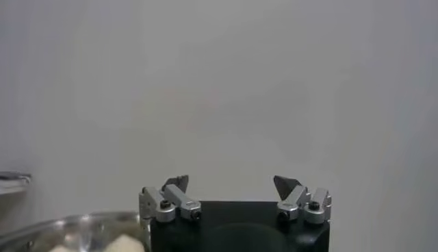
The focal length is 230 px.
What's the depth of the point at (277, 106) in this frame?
53.9 cm.

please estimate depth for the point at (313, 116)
51.0 cm.

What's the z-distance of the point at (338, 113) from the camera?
49.3 cm.

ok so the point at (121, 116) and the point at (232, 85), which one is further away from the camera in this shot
The point at (121, 116).

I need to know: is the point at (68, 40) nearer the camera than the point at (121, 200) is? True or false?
False.

